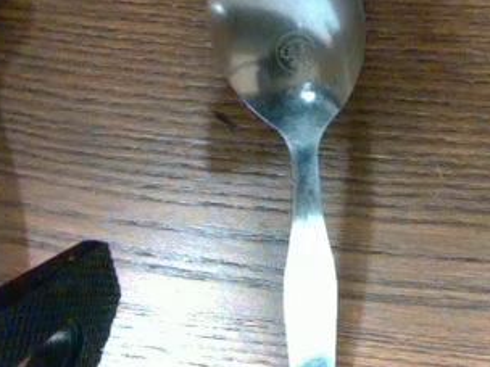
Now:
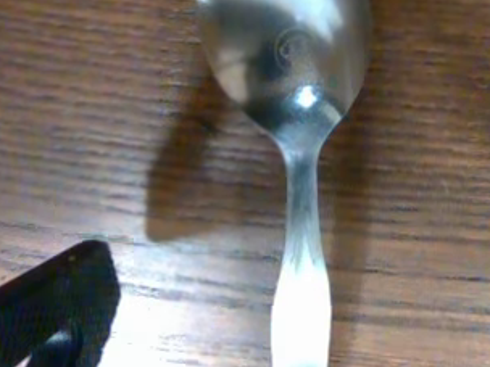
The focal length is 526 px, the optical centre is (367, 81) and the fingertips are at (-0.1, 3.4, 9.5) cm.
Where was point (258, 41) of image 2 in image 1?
[264, 45]
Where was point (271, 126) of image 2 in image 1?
[276, 120]
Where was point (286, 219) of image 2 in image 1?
[292, 204]
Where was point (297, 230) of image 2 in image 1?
[302, 214]
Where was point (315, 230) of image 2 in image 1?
[319, 214]
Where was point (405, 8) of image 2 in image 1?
[397, 12]
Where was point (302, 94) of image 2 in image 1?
[303, 91]
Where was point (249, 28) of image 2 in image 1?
[255, 34]
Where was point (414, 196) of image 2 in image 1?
[412, 183]
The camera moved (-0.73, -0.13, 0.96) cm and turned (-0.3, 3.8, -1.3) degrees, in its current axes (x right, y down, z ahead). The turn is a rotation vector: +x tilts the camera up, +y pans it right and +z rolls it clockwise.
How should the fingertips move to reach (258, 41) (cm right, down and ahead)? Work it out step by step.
Match in image 1: (264, 45)
Lens distortion: small
With the camera's turn undone = (264, 45) rotated by (0.3, -3.8, 1.3) degrees = (228, 39)
Parallax in x = 228 - 258 = -30 px
Pixels from centre = 228 - 367 = -139 px
Depth = (focal length * move right - pixels from centre * move ahead) / parallax = (526 * (-0.73) - (-139) * 0.96) / (-30) = (-383.98 - (-133.44)) / (-30) = -250.54 / (-30) = 8.4 cm
Right of the camera = (x - centre x) * depth / focal length = (258 - 367) * 8.4 / 526 = -1.7 cm
Down from the camera = (y - centre y) * depth / focal length = (41 - 81) * 8.4 / 526 = -0.6 cm
Offset = (right, down, depth) - fingertips = (-1.7, -0.6, 8.4) - (-0.1, 3.4, 9.5) = (-1.6, -4.0, -1.1) cm
Between the fingers? no
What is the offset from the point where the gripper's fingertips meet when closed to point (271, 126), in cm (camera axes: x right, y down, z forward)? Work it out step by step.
Match in image 1: (276, 120)
Lens distortion: small
With the camera's turn undone = (276, 120) rotated by (0.3, -3.8, 1.3) degrees = (239, 115)
Parallax in x = 239 - 271 = -32 px
Pixels from centre = 239 - 367 = -128 px
Depth = (focal length * move right - pixels from centre * move ahead) / parallax = (526 * (-0.73) - (-128) * 0.96) / (-32) = (-383.98 - (-122.88)) / (-32) = -261.1 / (-32) = 8.2 cm
Right of the camera = (x - centre x) * depth / focal length = (271 - 367) * 8.2 / 526 = -1.5 cm
Down from the camera = (y - centre y) * depth / focal length = (126 - 81) * 8.2 / 526 = 0.7 cm
Offset = (right, down, depth) - fingertips = (-1.5, 0.7, 8.2) - (-0.1, 3.4, 9.5) = (-1.4, -2.7, -1.3) cm
Between the fingers? no
